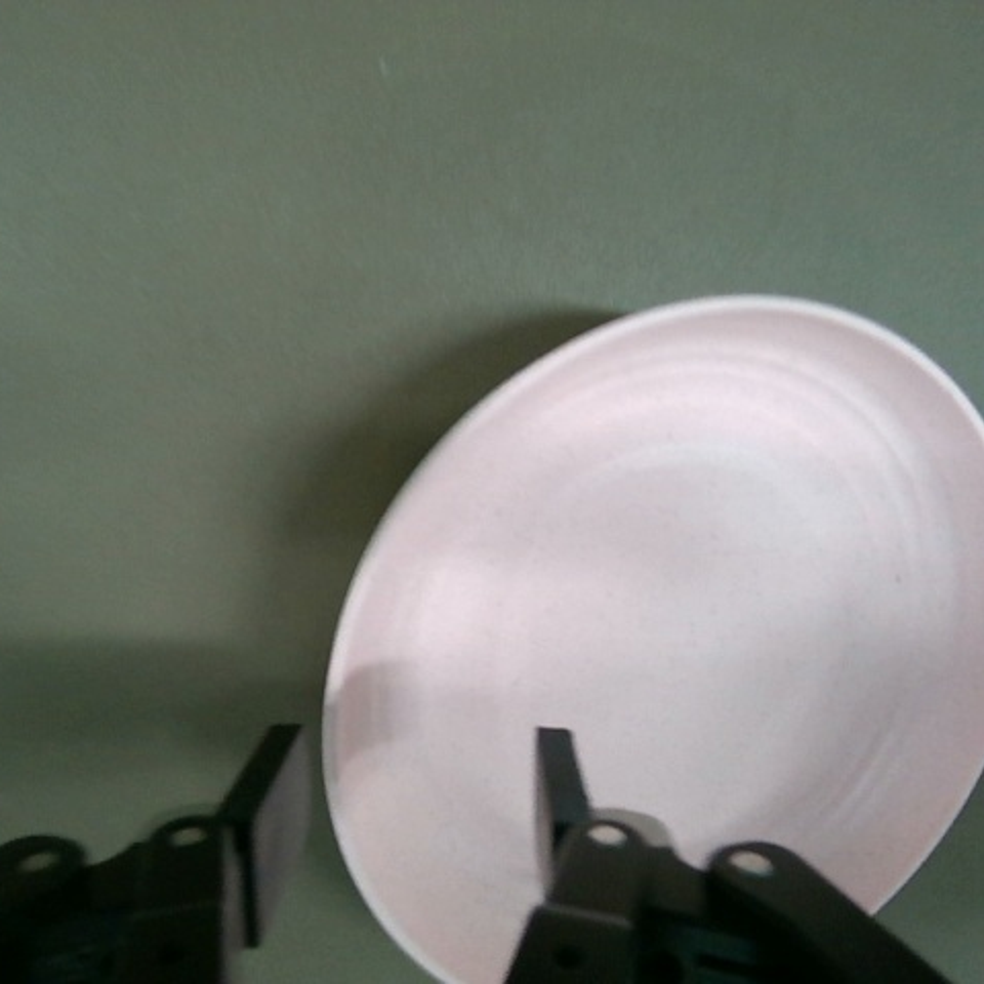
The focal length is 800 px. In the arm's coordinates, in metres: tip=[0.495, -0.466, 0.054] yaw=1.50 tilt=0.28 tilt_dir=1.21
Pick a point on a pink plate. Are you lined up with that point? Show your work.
Pink plate: pixel (718, 544)
Where the gripper would land: (393, 740)
Offset right in the image: about 0.087 m
Offset up in the image: about 0.041 m
Image right, in the arm's axes = (cos(yaw), sin(yaw)) = (cos(1.50), sin(1.50)) = (0.071, 0.997)
Image up, in the arm's axes = (-sin(yaw), cos(yaw)) = (-0.997, 0.071)
Move = offset right * image right + offset up * image up = 0.087 * (0.071, 0.997) + 0.041 * (-0.997, 0.071) = (-0.035, 0.090) m
New position = tip + move = (0.495, -0.466) + (-0.035, 0.090) = (0.460, -0.376) m
Length of the move = sqrt((-0.035)^2 + 0.090^2) = 0.097 m
Lined up (within 0.02 m)? 0.097 >= 0.02, so no
